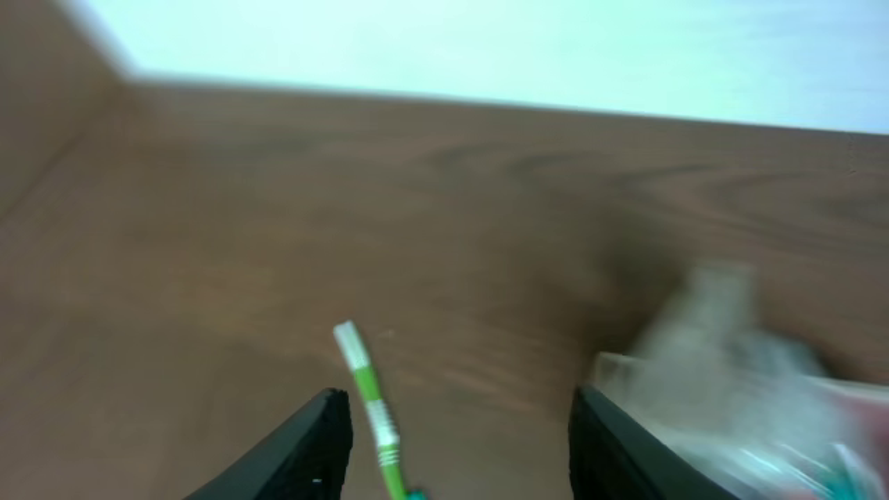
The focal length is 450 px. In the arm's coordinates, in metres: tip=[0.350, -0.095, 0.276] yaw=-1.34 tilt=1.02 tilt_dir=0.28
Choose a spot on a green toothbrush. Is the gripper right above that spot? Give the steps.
Green toothbrush: at (347, 335)
Where the gripper would land: (476, 498)
Error right in the picture ≈ -0.117 m
Error up in the picture ≈ 0.136 m
Picture right, in the arm's axes = (cos(yaw), sin(yaw)) = (cos(-1.34), sin(-1.34)) = (0.229, -0.973)
Picture up, in the arm's axes = (-sin(yaw), cos(yaw)) = (0.973, 0.229)
Move = error right × picture right + error up × picture up = -0.117 × (0.229, -0.973) + 0.136 × (0.973, 0.229) = (0.106, 0.145) m
New position = tip + move = (0.350, -0.095) + (0.106, 0.145) = (0.456, 0.050) m
Length of the move = √(0.106² + 0.145²) = 0.180 m
Lined up (within 0.02 m)? 0.180 ≥ 0.02, so no
